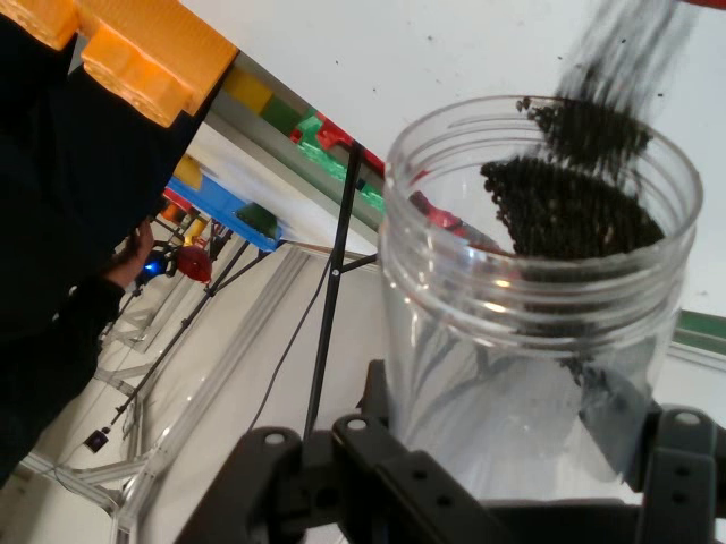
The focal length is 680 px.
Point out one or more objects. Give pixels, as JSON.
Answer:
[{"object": "jar", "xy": [533, 307]}]

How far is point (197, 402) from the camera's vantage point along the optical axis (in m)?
3.107

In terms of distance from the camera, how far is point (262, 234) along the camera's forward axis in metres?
2.040

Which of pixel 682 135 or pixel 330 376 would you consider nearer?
pixel 682 135

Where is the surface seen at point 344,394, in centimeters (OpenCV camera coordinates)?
(-5.0, 32.6, 183.4)

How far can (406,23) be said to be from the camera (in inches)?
18.12

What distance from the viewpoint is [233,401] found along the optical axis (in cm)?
277.8

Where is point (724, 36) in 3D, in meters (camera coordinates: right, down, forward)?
(0.155, -0.102, 0.298)

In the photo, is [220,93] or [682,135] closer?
[682,135]

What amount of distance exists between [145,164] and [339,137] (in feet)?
0.914

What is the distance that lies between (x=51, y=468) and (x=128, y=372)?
1.897 meters

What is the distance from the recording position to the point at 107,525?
2973mm

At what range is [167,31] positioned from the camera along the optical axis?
75.3 cm

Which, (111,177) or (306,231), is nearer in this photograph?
(111,177)

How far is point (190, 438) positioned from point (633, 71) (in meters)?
2.918

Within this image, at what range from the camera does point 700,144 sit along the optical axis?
38.2cm

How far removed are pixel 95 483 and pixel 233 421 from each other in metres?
0.891

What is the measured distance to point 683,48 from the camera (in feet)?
1.049
